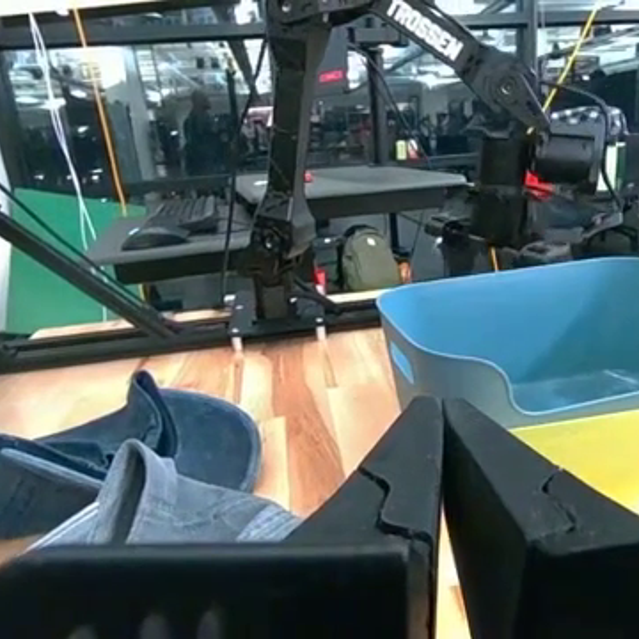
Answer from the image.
In the gripper's forward direction, the gap from the tips to the denim hat at [13, 485] measures 22 centimetres.
Seen from the wrist camera, the denim hat at [13, 485] is offset from the fingertips by 26 centimetres left.
